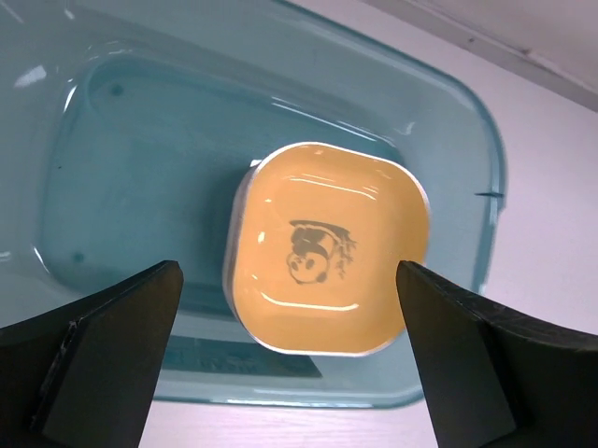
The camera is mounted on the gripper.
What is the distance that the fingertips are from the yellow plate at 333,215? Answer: 137 mm
